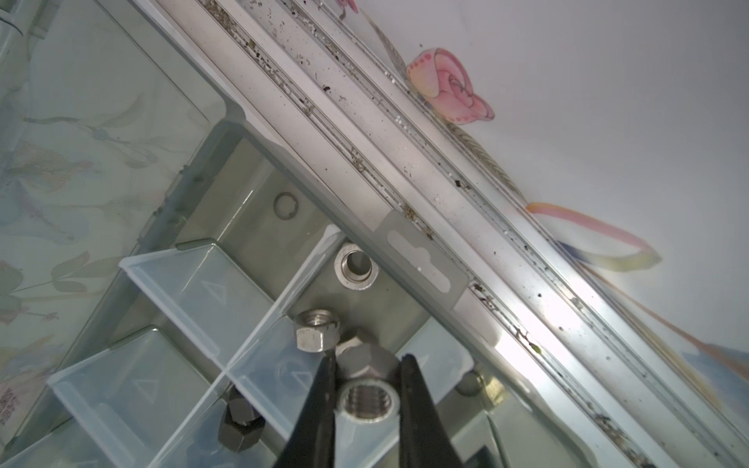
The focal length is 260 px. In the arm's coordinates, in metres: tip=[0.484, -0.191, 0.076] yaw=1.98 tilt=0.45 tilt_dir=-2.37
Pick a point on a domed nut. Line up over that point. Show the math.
Domed nut: pixel (367, 356)
Going straight down, the gripper lands at: (362, 371)
Offset right in the picture: about 0.003 m
Offset up in the picture: about 0.009 m
Picture right, in the arm's axes = (cos(yaw), sin(yaw)) = (cos(1.98), sin(1.98)) = (-0.398, 0.917)
Picture up, in the arm's axes = (-sin(yaw), cos(yaw)) = (-0.917, -0.398)
Move = offset right * picture right + offset up * picture up = 0.003 * (-0.398, 0.917) + 0.009 * (-0.917, -0.398) = (-0.009, -0.001) m
Goal = tip + move = (0.484, -0.191) + (-0.009, -0.001) = (0.475, -0.192) m
Length of the move = sqrt((-0.009)^2 + (-0.001)^2) = 0.009 m
Lined up already (within 0.02 m)? 0.009 < 0.02, so yes
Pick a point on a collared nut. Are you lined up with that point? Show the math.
Collared nut: pixel (357, 269)
Going straight down, the gripper lands at: (362, 371)
Offset right in the picture: about -0.012 m
Offset up in the picture: about 0.022 m
Picture right, in the arm's axes = (cos(yaw), sin(yaw)) = (cos(1.98), sin(1.98)) = (-0.398, 0.917)
Picture up, in the arm's axes = (-sin(yaw), cos(yaw)) = (-0.917, -0.398)
Move = offset right * picture right + offset up * picture up = -0.012 * (-0.398, 0.917) + 0.022 * (-0.917, -0.398) = (-0.015, -0.020) m
Goal = tip + move = (0.484, -0.191) + (-0.015, -0.020) = (0.469, -0.211) m
Length of the move = sqrt((-0.015)^2 + (-0.020)^2) = 0.025 m
Lined up (within 0.02 m)? 0.025 >= 0.02, so no
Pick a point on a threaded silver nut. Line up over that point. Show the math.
Threaded silver nut: pixel (367, 399)
Going straight down, the gripper lands at: (362, 371)
Offset right in the picture: about 0.002 m
Offset up in the picture: about -0.007 m
Picture right, in the arm's axes = (cos(yaw), sin(yaw)) = (cos(1.98), sin(1.98)) = (-0.398, 0.917)
Picture up, in the arm's axes = (-sin(yaw), cos(yaw)) = (-0.917, -0.398)
Move = offset right * picture right + offset up * picture up = 0.002 * (-0.398, 0.917) + (-0.007) * (-0.917, -0.398) = (0.006, 0.005) m
Goal = tip + move = (0.484, -0.191) + (0.006, 0.005) = (0.490, -0.186) m
Length of the move = sqrt(0.006^2 + 0.005^2) = 0.008 m
Lined up already (within 0.02 m)? 0.008 < 0.02, so yes
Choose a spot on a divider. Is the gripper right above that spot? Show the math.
Divider: pixel (259, 337)
Going straight down, the gripper lands at: (362, 371)
Offset right in the picture: about -0.046 m
Offset up in the picture: about 0.004 m
Picture right, in the arm's axes = (cos(yaw), sin(yaw)) = (cos(1.98), sin(1.98)) = (-0.398, 0.917)
Picture up, in the arm's axes = (-sin(yaw), cos(yaw)) = (-0.917, -0.398)
Move = offset right * picture right + offset up * picture up = -0.046 * (-0.398, 0.917) + 0.004 * (-0.917, -0.398) = (0.015, -0.044) m
Goal = tip + move = (0.484, -0.191) + (0.015, -0.044) = (0.499, -0.235) m
Length of the move = sqrt(0.015^2 + (-0.044)^2) = 0.046 m
Lined up (within 0.02 m)? 0.046 >= 0.02, so no
